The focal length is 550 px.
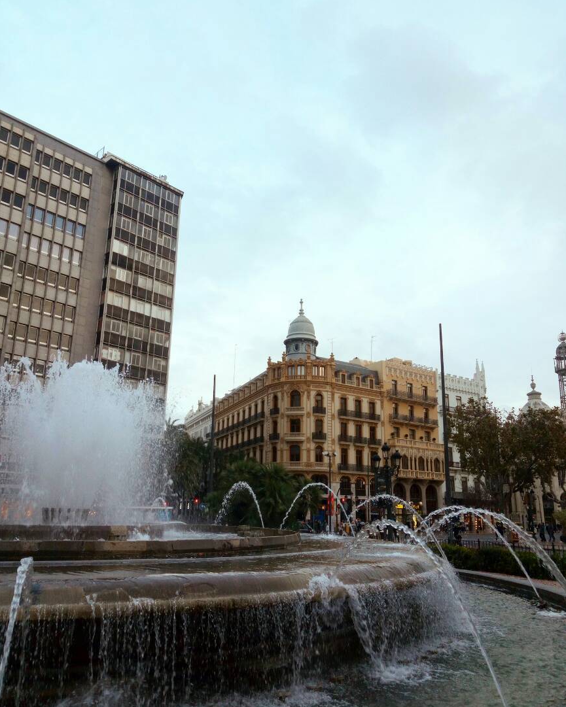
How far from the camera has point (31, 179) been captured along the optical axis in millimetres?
44585

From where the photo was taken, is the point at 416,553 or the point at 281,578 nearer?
the point at 281,578

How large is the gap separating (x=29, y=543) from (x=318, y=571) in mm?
4582

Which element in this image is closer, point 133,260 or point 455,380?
point 133,260

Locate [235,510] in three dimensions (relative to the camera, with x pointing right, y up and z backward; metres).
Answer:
(-2.47, -8.24, -28.95)

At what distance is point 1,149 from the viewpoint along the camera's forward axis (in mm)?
43022

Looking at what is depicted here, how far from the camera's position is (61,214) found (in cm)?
4721

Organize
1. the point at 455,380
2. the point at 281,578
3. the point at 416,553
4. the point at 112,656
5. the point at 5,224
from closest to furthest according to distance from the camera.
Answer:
the point at 112,656 < the point at 281,578 < the point at 416,553 < the point at 5,224 < the point at 455,380

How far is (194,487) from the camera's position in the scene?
5137 centimetres

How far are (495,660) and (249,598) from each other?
3.93 meters

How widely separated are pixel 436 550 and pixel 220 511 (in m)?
15.1

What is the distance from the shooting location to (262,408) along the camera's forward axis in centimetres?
5978

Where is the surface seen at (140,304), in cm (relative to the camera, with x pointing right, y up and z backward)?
(-1294, 444, -5009)

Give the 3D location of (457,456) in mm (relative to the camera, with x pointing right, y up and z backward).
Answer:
(21764, -12859, -69073)

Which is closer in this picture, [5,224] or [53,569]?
[53,569]

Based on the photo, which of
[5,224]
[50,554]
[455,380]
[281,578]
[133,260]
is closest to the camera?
[281,578]

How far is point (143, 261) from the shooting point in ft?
169

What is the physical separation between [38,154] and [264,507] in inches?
1416

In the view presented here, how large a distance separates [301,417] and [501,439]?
23187mm

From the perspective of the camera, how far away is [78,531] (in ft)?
34.6

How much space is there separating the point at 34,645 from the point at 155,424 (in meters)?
37.4

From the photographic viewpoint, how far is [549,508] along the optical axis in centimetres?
7039

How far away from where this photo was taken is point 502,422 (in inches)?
1448
